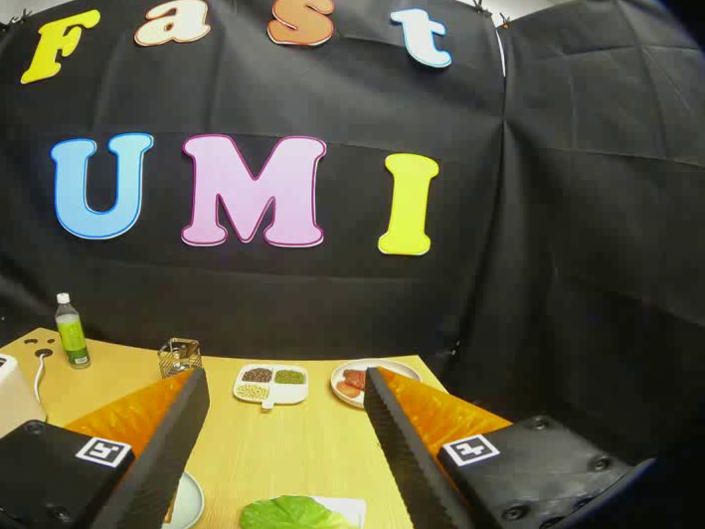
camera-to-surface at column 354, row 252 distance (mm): 848
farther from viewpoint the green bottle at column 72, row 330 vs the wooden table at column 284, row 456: green bottle
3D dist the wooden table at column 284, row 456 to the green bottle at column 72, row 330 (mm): 553
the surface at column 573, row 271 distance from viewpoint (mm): 761
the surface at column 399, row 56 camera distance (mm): 772
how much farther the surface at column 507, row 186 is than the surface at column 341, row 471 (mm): 506
